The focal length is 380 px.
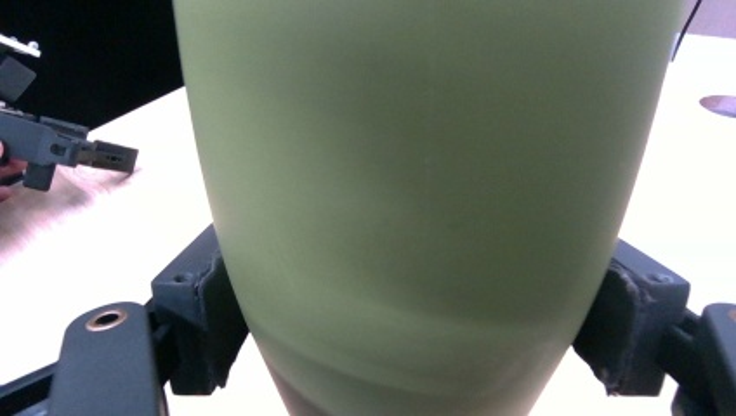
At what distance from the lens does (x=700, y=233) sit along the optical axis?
0.244 meters

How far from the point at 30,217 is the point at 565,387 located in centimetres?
41.8

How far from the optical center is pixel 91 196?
338 millimetres

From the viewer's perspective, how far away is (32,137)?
27.5 centimetres

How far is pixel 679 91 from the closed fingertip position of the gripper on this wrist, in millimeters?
420

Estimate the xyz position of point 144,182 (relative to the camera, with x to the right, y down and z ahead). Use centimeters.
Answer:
(-20.5, -2.3, 34.6)

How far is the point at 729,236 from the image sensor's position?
239 mm

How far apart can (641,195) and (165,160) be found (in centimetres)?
41.5

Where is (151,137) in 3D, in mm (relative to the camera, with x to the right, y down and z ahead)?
(-236, -77, 411)

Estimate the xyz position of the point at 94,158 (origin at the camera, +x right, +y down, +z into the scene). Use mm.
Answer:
(-229, -41, 314)

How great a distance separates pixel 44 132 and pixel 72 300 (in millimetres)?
129

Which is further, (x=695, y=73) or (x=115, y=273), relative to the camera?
(x=695, y=73)

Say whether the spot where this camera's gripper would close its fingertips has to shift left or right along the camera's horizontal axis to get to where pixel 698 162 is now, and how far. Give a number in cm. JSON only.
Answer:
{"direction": "right", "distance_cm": 25.1}

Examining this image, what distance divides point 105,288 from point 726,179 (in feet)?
1.481

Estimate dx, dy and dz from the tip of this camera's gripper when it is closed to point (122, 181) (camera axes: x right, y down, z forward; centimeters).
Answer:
(-23.9, -3.2, 24.1)

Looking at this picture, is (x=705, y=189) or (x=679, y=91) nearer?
(x=705, y=189)

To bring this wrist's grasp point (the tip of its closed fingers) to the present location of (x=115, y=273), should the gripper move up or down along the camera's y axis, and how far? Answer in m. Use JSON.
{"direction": "down", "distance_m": 0.040}

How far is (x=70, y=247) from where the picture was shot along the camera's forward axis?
289mm

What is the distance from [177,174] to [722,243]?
422 millimetres

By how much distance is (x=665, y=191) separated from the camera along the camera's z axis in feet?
0.900

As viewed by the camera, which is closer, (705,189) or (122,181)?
(705,189)

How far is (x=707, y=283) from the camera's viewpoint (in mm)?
217

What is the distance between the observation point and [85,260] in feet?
0.910

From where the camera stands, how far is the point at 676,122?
1.103 feet

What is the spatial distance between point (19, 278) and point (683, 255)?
448mm
